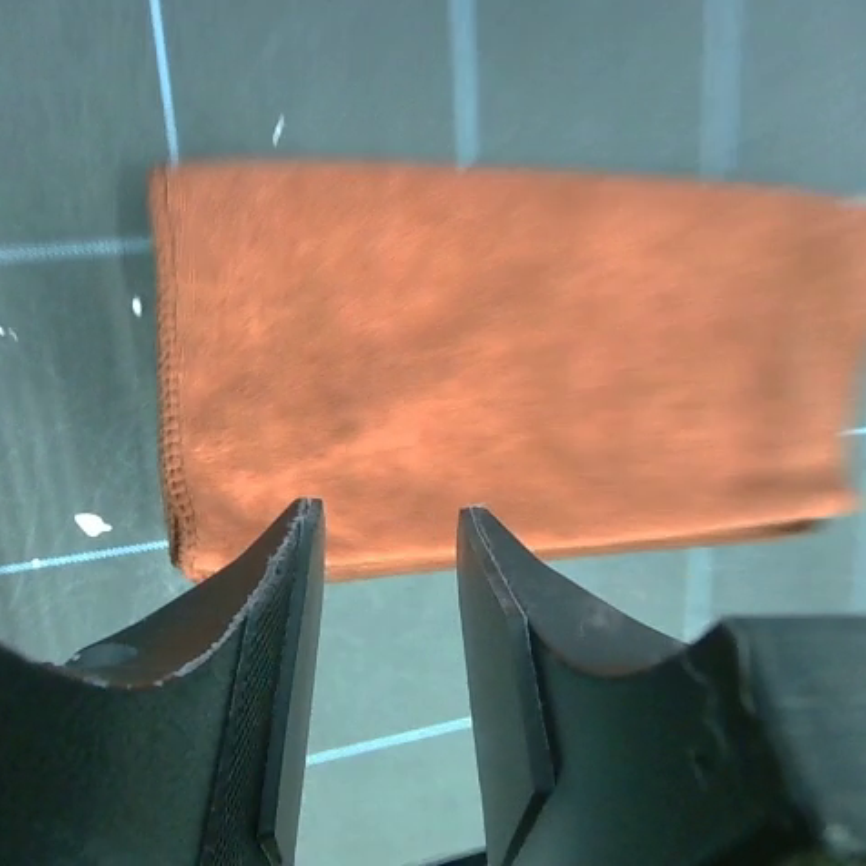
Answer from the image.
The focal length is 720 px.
What is the separation between the fingertips and the brown towel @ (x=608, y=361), in cm? Digits only.
16.5
